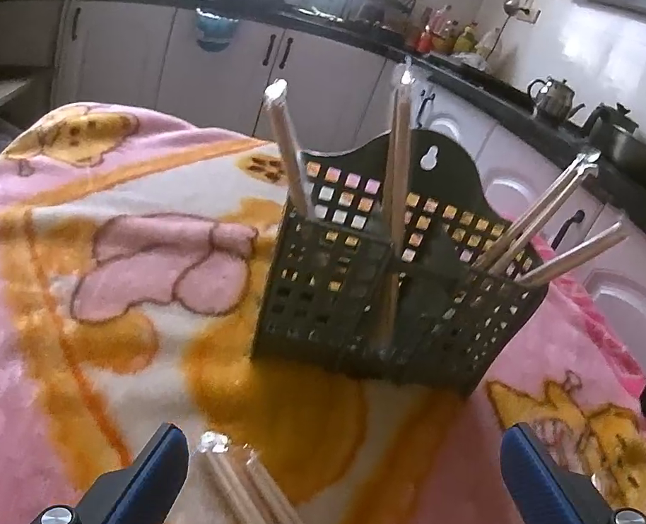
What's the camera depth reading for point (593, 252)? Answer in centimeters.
Approx. 22.6 centimetres
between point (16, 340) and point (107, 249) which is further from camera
Point (107, 249)
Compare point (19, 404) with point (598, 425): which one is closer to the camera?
Point (19, 404)
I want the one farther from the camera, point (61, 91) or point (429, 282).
Point (61, 91)
